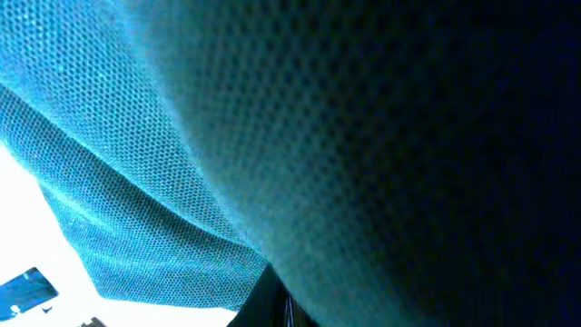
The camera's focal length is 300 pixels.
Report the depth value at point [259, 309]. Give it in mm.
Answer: 59mm
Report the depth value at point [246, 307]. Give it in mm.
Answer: 60mm
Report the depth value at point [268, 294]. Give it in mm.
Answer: 65mm
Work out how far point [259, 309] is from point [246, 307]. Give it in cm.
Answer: 0.3cm
